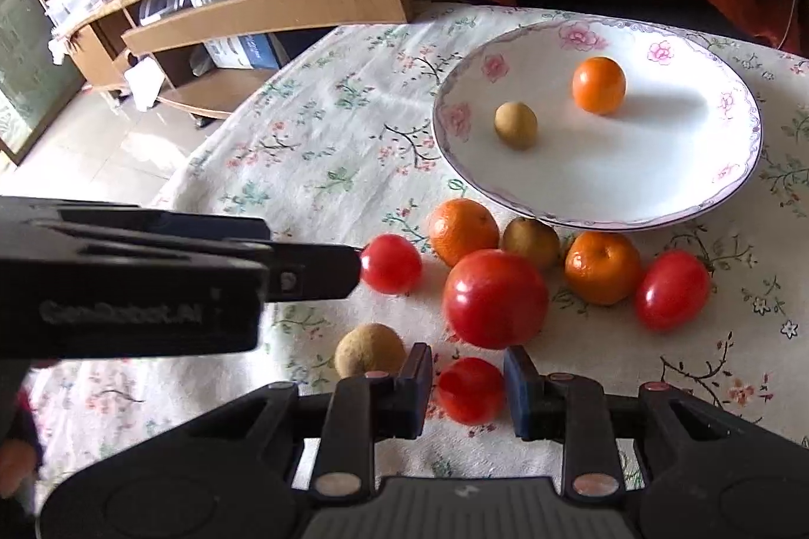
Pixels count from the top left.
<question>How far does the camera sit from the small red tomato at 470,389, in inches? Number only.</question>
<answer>6.1</answer>
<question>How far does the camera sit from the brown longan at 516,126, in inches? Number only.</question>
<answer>9.2</answer>
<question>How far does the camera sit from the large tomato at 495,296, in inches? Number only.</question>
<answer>6.4</answer>
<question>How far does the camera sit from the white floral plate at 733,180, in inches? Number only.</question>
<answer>6.7</answer>
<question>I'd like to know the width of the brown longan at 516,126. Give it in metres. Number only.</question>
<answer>0.024</answer>
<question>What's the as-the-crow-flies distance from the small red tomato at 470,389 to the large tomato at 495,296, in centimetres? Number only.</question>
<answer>3.6</answer>
